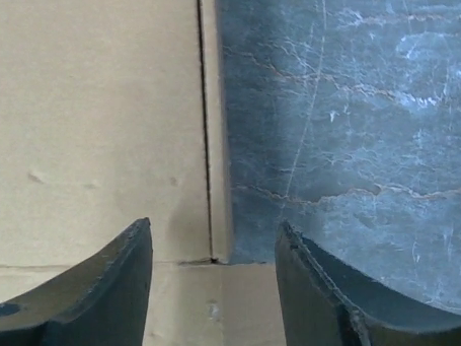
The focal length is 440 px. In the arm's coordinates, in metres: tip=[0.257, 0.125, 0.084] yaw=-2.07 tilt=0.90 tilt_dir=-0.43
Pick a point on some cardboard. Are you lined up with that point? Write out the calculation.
Cardboard: at (6, 89)
Going straight down, the gripper lands at: (216, 223)
Gap right in the picture ≈ -0.081 m
Gap up in the picture ≈ 0.050 m
Picture right, in the arm's axes = (cos(yaw), sin(yaw)) = (cos(-2.07), sin(-2.07)) = (-0.479, -0.878)
Picture up, in the arm's axes = (-sin(yaw), cos(yaw)) = (0.878, -0.479)
Move = gap right × picture right + gap up × picture up = -0.081 × (-0.479, -0.878) + 0.050 × (0.878, -0.479) = (0.083, 0.047) m
New position = tip + move = (0.257, 0.125) + (0.083, 0.047) = (0.340, 0.172) m
Distance to move = √(0.083² + 0.047²) = 0.095 m
Lined up (within 0.02 m)? 0.095 ≥ 0.02, so no
